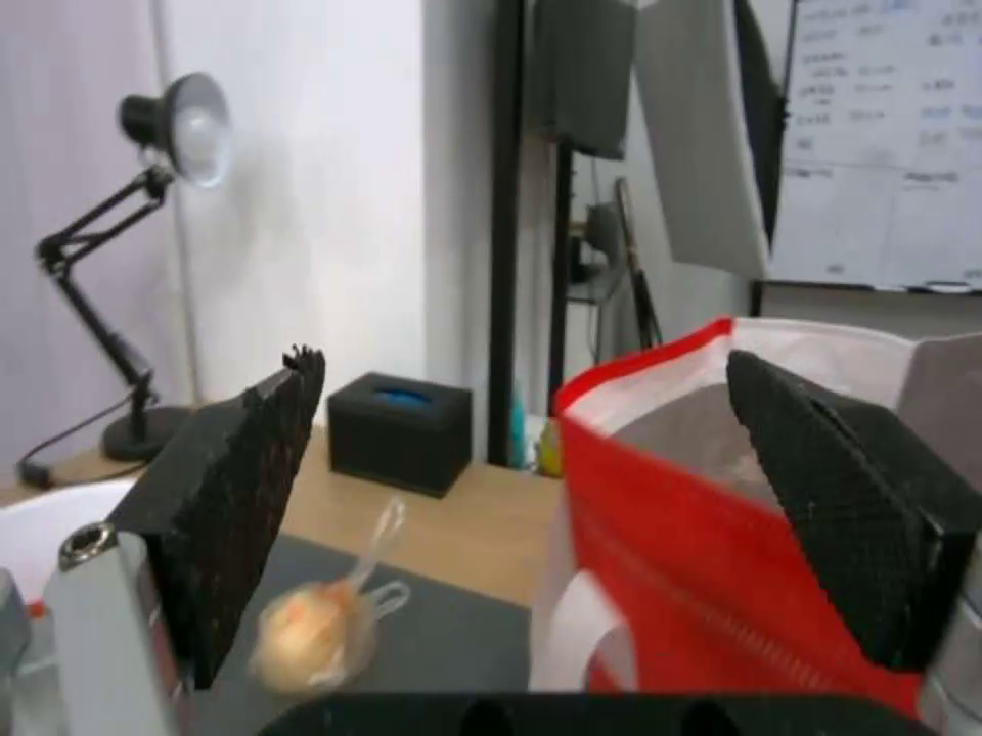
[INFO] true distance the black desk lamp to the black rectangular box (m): 0.460
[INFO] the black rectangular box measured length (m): 0.228
